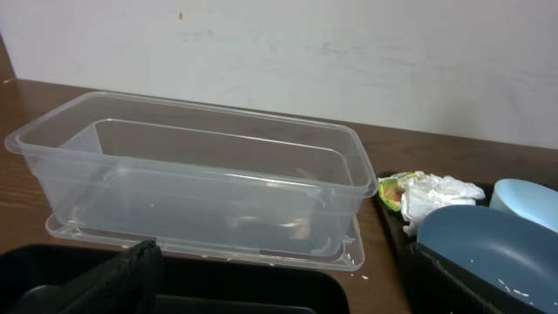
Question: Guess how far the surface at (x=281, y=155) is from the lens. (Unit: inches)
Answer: 14.5

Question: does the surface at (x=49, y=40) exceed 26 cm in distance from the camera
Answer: Yes

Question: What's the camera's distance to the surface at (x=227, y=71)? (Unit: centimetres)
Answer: 56.7

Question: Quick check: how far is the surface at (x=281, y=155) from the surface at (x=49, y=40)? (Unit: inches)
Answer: 20.6

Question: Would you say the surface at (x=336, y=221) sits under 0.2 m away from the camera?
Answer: No

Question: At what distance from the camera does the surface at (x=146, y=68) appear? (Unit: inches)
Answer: 22.2

